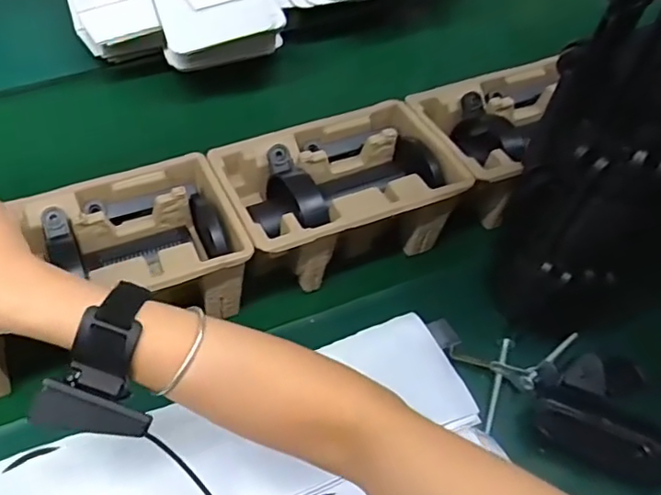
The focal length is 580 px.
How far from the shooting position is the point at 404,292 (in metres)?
0.590

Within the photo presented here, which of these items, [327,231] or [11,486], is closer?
[11,486]

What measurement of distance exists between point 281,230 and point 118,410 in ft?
0.788

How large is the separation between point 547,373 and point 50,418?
41.2 cm

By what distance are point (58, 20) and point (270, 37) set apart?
0.355 metres

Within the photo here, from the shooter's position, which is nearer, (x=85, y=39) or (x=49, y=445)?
(x=49, y=445)

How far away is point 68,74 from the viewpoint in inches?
31.57

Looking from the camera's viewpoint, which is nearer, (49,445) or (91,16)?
(49,445)

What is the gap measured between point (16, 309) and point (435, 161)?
16.59 inches

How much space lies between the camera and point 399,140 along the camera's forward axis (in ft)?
2.051

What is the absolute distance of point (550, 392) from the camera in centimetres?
54.0

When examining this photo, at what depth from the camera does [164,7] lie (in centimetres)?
79.8

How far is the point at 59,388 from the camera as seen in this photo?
0.326 m

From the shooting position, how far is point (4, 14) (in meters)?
0.885

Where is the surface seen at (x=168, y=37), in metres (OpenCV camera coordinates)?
(-0.223, -0.287, 0.781)

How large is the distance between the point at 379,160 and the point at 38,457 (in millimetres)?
431

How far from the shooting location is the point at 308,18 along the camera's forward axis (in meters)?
0.906

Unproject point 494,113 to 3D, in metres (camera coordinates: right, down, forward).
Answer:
(0.168, -0.142, 0.660)

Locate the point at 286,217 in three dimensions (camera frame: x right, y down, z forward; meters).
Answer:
(-0.042, -0.027, 0.526)

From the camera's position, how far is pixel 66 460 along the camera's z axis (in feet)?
1.427

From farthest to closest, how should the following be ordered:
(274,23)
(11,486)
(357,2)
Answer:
(357,2), (274,23), (11,486)

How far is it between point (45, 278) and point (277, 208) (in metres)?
0.285

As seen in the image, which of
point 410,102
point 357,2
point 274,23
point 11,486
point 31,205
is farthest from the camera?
point 357,2
